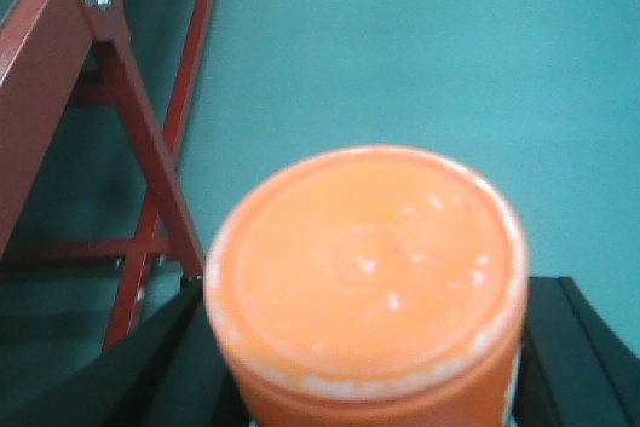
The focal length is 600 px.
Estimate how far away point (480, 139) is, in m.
1.584
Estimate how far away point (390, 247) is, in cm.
10.2
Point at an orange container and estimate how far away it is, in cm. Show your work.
Position in the image: (367, 275)
Edge pixels: (206, 304), (525, 304)
Size in pixels = 525 - 206 = 319 px
Actual size ≈ 5.1 cm
Depth = focal length · actual size / size in pixels = 600 · 5.1 / 319 = 9.6 cm
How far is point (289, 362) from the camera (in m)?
0.088
